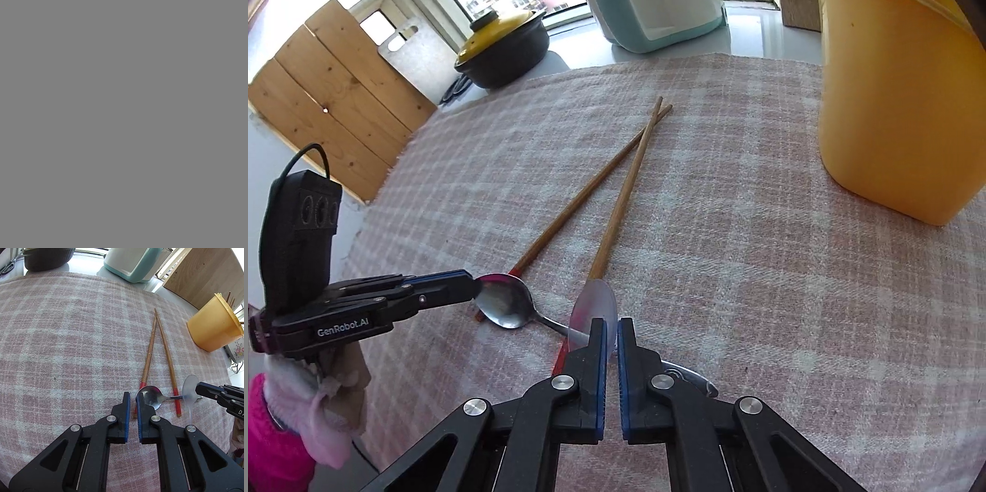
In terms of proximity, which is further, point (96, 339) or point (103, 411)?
point (96, 339)

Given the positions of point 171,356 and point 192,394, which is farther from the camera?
point 171,356

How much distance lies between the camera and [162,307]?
0.253 metres

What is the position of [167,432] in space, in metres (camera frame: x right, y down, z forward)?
(0.028, 0.040, 0.062)

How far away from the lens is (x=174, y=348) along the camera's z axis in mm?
210

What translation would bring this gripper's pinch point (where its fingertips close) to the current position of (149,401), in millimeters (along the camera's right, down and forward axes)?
(23, 10, 10)

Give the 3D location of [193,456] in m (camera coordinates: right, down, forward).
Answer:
(0.037, 0.048, 0.040)

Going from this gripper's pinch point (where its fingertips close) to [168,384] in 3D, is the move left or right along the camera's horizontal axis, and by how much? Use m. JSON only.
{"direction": "right", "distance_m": 0.062}

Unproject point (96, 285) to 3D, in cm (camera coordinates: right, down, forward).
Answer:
(-5.7, -17.6, 19.2)

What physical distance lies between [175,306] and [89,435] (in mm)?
384

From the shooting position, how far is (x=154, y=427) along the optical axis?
2.74 inches

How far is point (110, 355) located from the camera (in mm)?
150

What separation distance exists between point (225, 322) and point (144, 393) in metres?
0.241

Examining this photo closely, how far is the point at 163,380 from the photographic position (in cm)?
17.0

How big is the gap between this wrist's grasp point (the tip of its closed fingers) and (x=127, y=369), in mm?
38

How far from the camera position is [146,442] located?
0.210 ft

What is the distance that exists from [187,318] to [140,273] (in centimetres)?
21.0

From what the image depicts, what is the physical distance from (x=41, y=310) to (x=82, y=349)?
100 mm

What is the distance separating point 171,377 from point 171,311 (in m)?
0.201

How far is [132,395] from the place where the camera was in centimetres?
14.2

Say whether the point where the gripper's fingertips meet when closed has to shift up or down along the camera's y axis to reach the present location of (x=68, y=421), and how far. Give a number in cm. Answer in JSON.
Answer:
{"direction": "down", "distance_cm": 2.3}

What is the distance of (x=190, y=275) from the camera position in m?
0.279

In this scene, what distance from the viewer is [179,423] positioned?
0.154m

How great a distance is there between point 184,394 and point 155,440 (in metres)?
0.128

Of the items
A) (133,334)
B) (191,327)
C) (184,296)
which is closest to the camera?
(133,334)

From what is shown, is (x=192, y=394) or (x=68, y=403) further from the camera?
(x=192, y=394)

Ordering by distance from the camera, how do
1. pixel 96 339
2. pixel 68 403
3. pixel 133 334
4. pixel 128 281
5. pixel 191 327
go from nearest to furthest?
pixel 68 403, pixel 96 339, pixel 133 334, pixel 128 281, pixel 191 327
